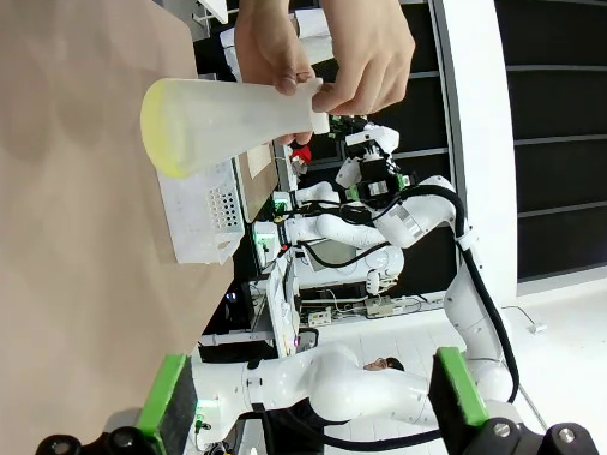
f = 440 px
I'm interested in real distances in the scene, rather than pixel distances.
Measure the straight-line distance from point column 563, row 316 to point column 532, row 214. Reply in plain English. Approximately 1.23 meters.
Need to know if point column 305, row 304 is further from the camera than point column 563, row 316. Yes.
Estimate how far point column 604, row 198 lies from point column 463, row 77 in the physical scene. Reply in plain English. Around 2.47 meters, point to point.
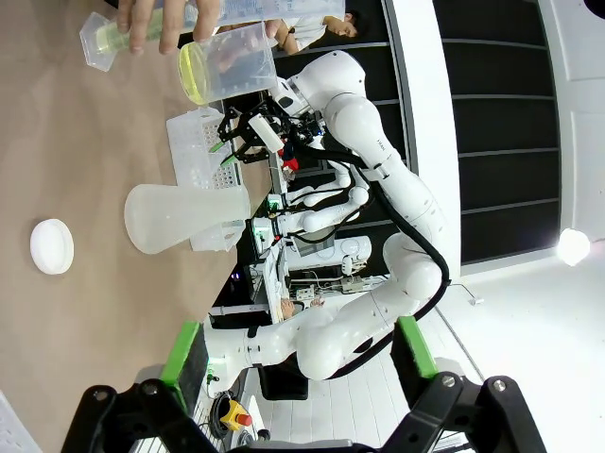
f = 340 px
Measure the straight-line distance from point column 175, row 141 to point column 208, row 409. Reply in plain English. Approximately 0.73 meters.
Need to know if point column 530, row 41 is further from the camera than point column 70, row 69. Yes.
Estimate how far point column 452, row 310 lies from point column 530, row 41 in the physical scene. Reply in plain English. Around 4.21 meters, point to point.
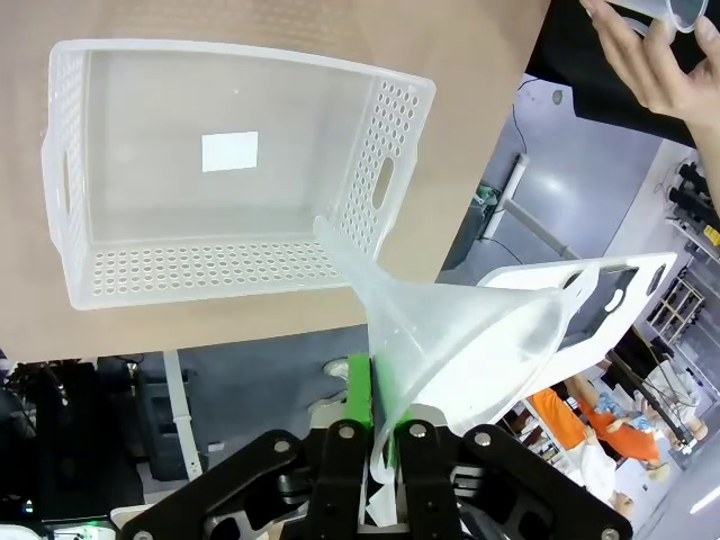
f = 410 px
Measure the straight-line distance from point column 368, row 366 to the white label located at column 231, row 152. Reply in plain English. Approximately 0.28 meters.
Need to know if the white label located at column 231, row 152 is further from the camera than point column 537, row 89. No.
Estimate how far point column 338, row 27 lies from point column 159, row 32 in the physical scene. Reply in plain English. Around 0.15 meters, point to point.
